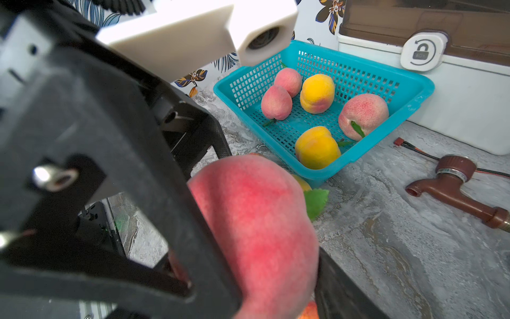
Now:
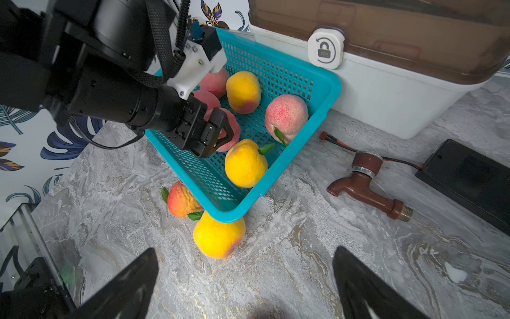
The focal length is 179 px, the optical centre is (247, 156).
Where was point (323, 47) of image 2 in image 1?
[421, 49]
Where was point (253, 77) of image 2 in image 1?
[329, 80]
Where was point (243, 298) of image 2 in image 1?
hidden
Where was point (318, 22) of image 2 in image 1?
[417, 30]
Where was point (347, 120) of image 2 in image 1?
[424, 132]
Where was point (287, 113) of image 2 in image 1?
[370, 106]
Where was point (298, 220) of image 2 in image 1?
[371, 213]
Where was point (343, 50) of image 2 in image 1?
[443, 52]
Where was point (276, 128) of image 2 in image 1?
[352, 122]
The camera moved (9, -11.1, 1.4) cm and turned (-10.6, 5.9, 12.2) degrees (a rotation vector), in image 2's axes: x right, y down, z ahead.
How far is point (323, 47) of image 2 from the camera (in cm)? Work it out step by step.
Match in image 1: (421, 49)
Lens distortion: small, but non-square pixels can throw off triangulation
Estimated depth ~ 24.4 cm
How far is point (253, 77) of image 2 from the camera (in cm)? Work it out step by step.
Match in image 1: (329, 80)
Lens distortion: small, but non-square pixels can throw off triangulation
Estimated depth ~ 35.5 cm
